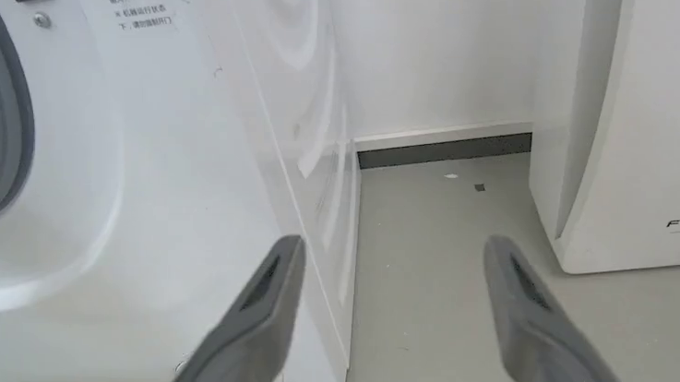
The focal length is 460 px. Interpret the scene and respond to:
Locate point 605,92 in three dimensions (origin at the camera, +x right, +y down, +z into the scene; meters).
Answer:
(0.284, -0.107, 0.467)

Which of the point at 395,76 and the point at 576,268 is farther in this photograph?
the point at 395,76

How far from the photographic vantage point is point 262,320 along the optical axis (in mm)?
84

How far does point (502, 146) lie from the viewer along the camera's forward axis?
0.878 m

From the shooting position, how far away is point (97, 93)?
0.315 metres

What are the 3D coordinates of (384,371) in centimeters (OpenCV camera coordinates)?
(5.6, 23.1, 56.4)

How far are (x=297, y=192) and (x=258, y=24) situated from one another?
0.452 feet

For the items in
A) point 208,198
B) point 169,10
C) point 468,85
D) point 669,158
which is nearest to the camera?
point 169,10

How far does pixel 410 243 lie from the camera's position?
74.7 centimetres

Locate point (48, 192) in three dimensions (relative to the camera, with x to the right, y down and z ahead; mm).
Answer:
(-225, 2, 372)

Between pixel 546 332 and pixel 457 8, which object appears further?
pixel 457 8

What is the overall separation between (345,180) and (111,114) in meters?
0.405

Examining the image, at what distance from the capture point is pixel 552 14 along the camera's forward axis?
1.733ft

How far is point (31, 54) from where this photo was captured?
305 millimetres

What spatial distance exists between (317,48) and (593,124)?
1.142 ft

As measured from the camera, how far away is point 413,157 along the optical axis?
0.930 metres

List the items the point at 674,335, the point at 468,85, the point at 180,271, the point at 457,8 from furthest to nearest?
the point at 468,85
the point at 457,8
the point at 674,335
the point at 180,271

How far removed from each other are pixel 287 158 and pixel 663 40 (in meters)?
0.350

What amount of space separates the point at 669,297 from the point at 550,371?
2.102ft

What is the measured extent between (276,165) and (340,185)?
0.299 m

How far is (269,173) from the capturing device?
339mm

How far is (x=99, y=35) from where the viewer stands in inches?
10.67

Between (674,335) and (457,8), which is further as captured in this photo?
(457,8)
